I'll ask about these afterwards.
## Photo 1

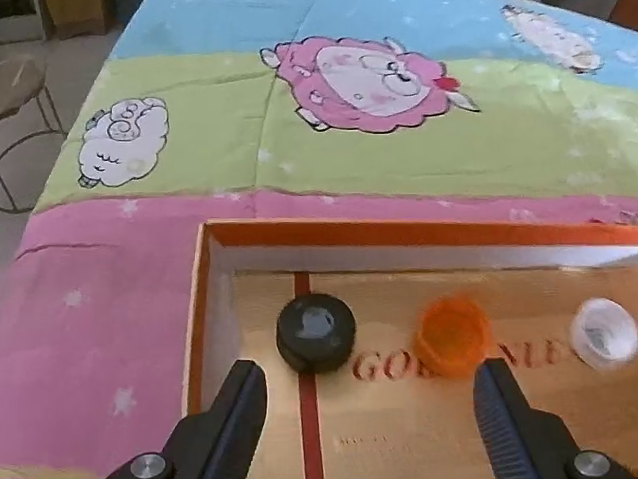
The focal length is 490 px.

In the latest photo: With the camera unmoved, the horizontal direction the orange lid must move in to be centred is left.
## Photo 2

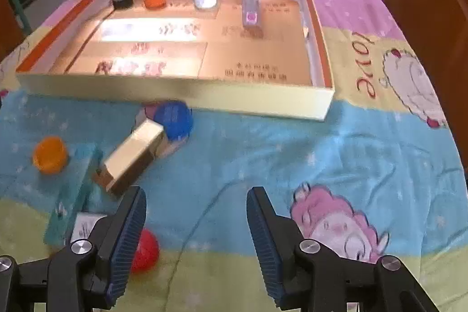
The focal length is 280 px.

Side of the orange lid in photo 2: left.
